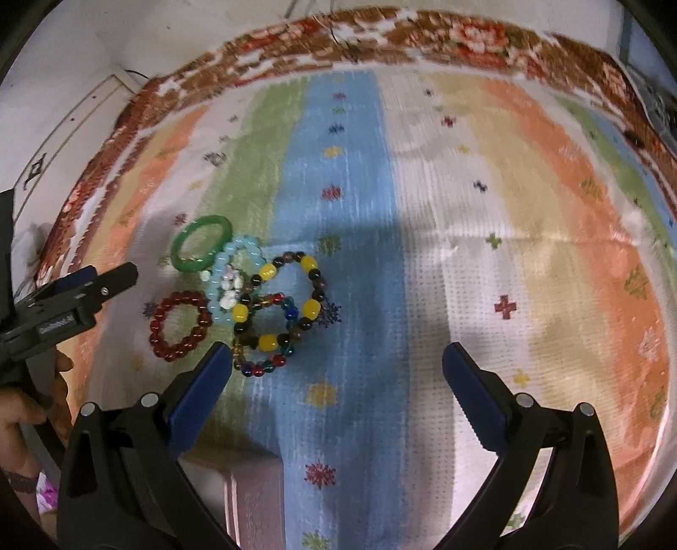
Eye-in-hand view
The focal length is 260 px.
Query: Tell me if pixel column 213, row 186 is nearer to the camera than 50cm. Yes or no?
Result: Yes.
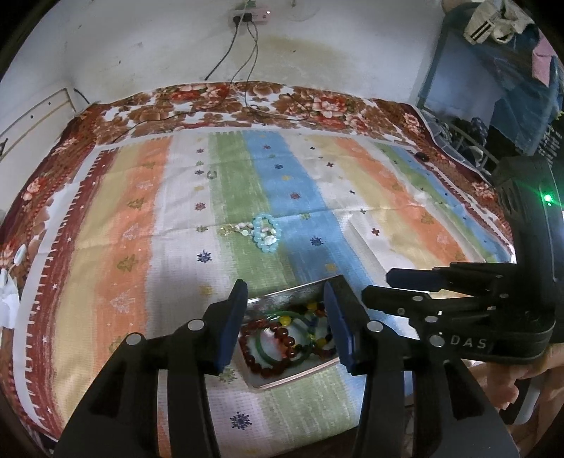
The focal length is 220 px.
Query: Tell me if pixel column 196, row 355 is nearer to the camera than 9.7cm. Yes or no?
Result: Yes.
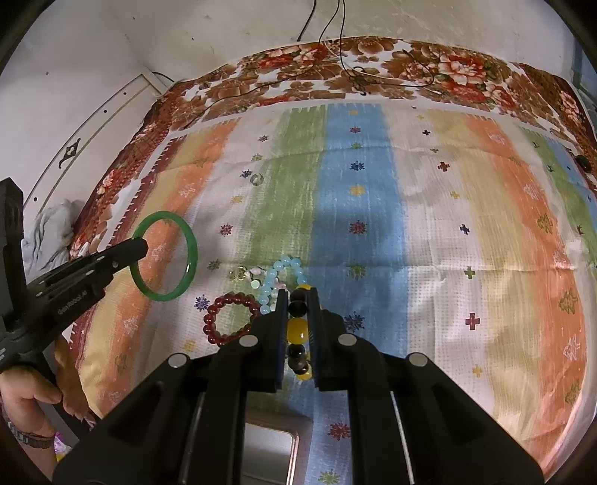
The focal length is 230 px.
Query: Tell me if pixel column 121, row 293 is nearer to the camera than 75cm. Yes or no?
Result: Yes.
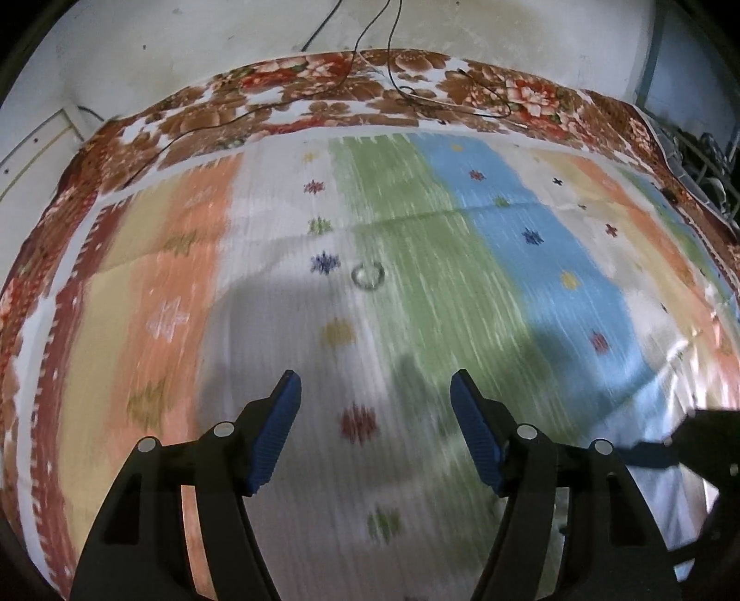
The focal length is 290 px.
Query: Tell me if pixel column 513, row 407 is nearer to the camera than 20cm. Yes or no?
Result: Yes.
